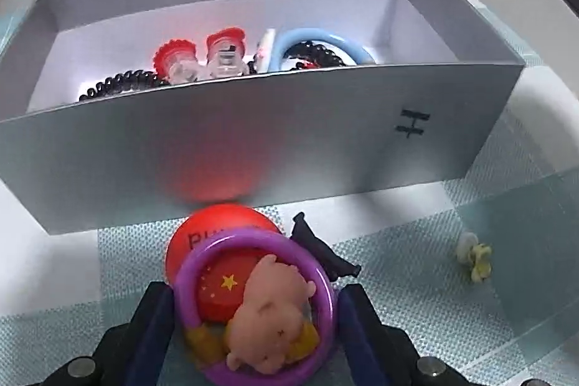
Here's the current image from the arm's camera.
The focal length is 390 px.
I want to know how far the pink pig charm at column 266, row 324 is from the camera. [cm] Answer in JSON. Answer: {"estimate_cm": 10.0}
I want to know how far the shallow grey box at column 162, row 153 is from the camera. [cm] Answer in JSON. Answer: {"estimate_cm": 11.6}
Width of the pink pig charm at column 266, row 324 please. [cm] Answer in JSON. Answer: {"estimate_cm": 1.9}
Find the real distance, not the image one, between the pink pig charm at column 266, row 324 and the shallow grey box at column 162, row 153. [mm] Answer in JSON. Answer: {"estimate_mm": 60}
